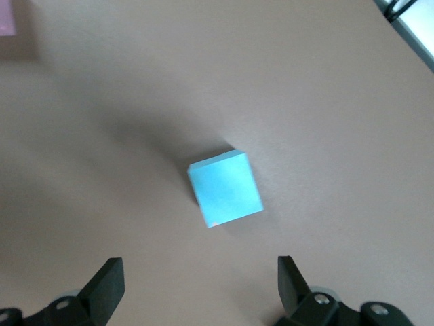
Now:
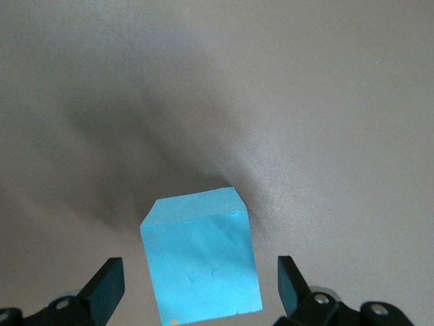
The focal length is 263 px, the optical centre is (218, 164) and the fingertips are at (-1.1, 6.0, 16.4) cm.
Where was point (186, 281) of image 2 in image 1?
[217, 199]
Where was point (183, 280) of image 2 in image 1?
[216, 199]
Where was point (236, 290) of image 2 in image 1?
[246, 201]
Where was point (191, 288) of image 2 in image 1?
[221, 203]
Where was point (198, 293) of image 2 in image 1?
[225, 205]
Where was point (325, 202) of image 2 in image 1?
[297, 150]
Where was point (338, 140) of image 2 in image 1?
[298, 110]
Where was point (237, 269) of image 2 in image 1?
[245, 189]
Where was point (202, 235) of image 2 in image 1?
[223, 172]
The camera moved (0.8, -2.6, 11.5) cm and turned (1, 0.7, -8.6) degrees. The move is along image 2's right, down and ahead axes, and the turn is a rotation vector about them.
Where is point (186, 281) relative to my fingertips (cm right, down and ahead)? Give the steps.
Match in image 1: (217, 199)
Lens distortion: small
Without the rotation = (217, 199) rotated by (-1, -0.7, 8.6) degrees = (208, 203)
Shift in y = 203 - 281 = -78 px
Pixels from centre = 203 - 164 = 39 px
Depth = (focal length * move down - pixels from centre * move ahead) / shift = (263 * (-2.6) - 39 * 11.5) / (-78) = (-683.8 - 448.5) / (-78) = -1132.3 / (-78) = 14.5 cm
Right of the camera = (x - centre x) * depth / focal length = (186 - 218) * 14.5 / 263 = -1.8 cm
Down from the camera = (y - centre y) * depth / focal length = (281 - 164) * 14.5 / 263 = 6.5 cm
Offset = (right, down, depth) - fingertips = (-1.8, 6.5, 14.5) - (-1.1, 6.0, 16.4) = (-0.7, 0.5, -1.9) cm
Between the fingers? yes
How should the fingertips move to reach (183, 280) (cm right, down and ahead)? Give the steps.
Match in image 1: (216, 199)
Lens distortion: small
Without the rotation = (216, 199) rotated by (-1, -0.7, 8.6) degrees = (207, 203)
Shift in y = 203 - 280 = -77 px
Pixels from centre = 203 - 164 = 39 px
Depth = (focal length * move down - pixels from centre * move ahead) / shift = (263 * (-2.6) - 39 * 11.5) / (-77) = (-683.8 - 448.5) / (-77) = -1132.3 / (-77) = 14.7 cm
Right of the camera = (x - centre x) * depth / focal length = (183 - 218) * 14.7 / 263 = -2.0 cm
Down from the camera = (y - centre y) * depth / focal length = (280 - 164) * 14.7 / 263 = 6.5 cm
Offset = (right, down, depth) - fingertips = (-2.0, 6.5, 14.7) - (-1.1, 6.0, 16.4) = (-0.9, 0.5, -1.7) cm
Between the fingers? yes
